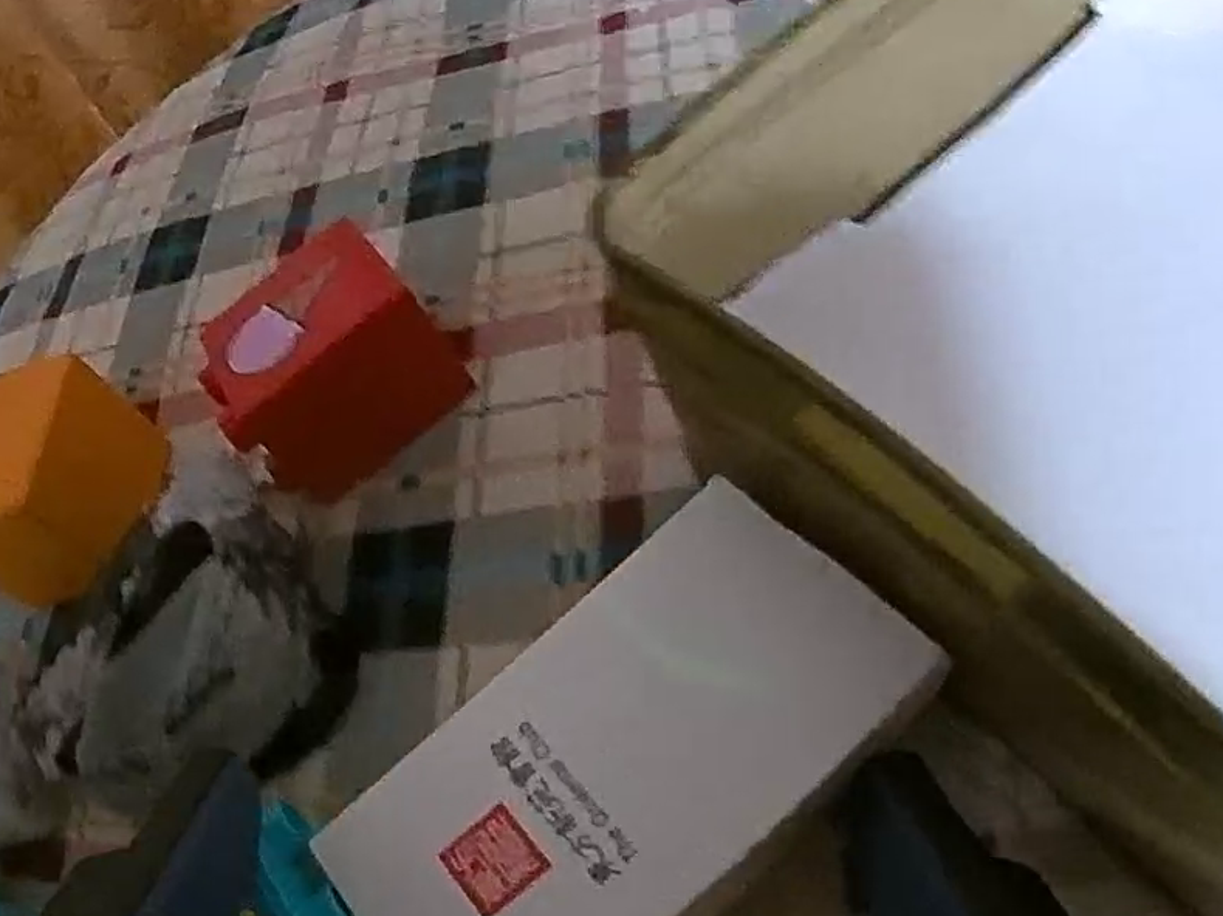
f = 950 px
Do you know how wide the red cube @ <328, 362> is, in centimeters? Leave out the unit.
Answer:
4.2
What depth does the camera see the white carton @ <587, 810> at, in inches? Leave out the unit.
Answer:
4.3
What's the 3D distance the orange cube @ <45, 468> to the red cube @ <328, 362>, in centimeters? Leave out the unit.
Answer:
6.5
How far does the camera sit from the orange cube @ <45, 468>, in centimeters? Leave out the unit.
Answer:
17.1
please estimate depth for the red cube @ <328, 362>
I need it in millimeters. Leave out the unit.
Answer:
163
